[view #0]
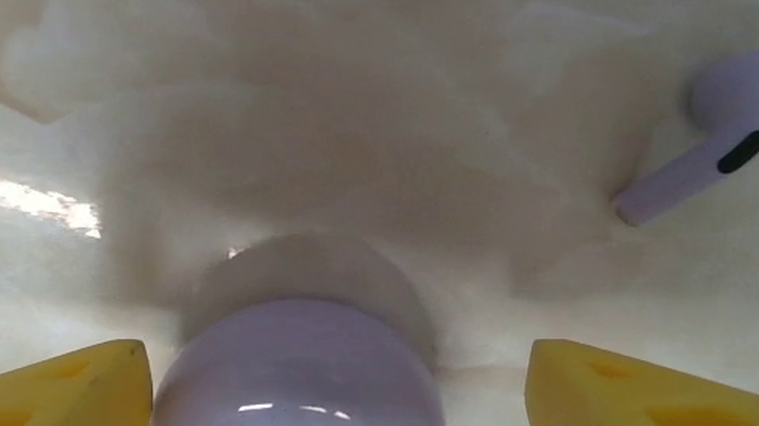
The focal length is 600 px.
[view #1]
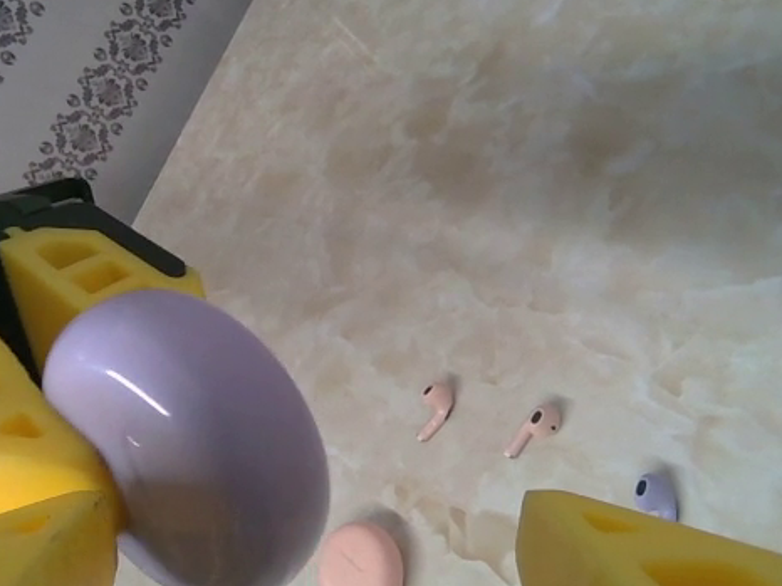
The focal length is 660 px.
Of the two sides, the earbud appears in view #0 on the right.
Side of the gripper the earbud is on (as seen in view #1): right
